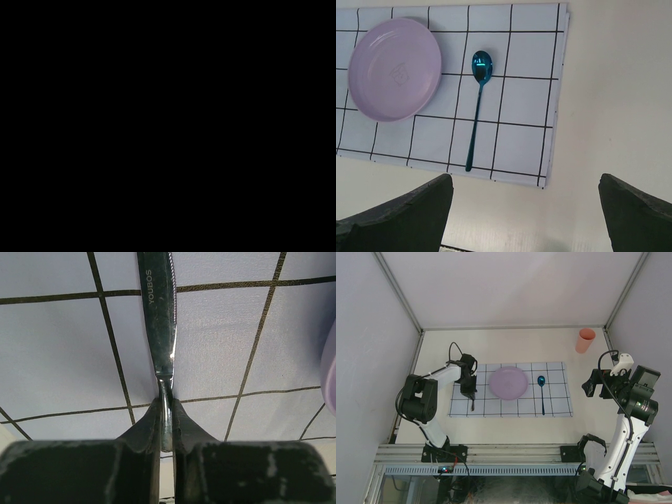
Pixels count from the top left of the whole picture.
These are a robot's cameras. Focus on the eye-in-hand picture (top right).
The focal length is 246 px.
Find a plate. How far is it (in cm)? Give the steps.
Position in the image: (394, 69)
Endpoints: (394, 19), (394, 120)
Size in pixels = 120 - 19 = 101 px
True size ≈ 19.4 cm
Distance = focal length · true size / size in pixels = 246 · 19.4 / 101 = 47.3 cm
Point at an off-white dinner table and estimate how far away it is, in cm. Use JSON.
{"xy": [638, 94], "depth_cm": 38.1}
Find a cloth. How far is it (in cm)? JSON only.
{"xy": [526, 94], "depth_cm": 41.9}
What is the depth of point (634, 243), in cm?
10.1
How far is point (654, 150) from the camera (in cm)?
37.1
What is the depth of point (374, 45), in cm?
47.3
